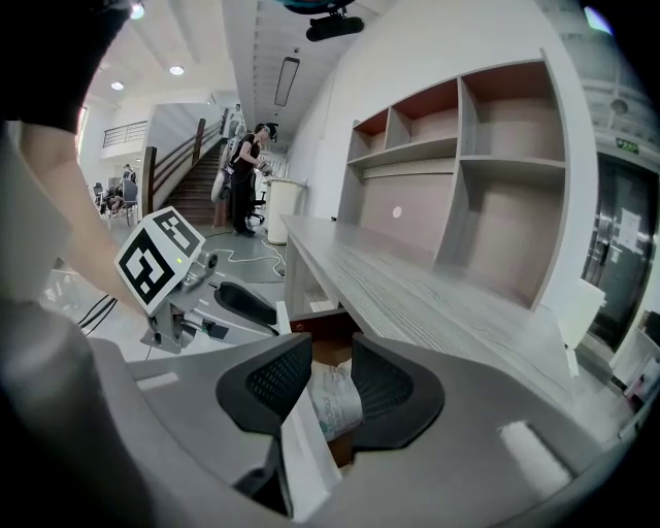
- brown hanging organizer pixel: Not found.
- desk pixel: column 413, row 300
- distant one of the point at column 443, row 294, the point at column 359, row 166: point at column 359, row 166
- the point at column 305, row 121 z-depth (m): 2.380
